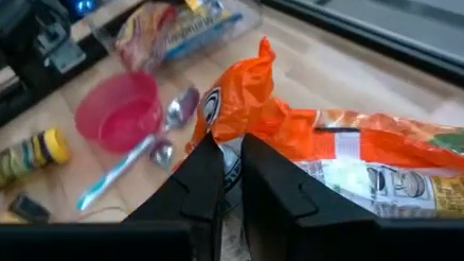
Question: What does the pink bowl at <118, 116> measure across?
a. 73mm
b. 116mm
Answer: b. 116mm

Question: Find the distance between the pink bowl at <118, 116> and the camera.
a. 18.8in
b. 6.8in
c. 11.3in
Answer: a. 18.8in

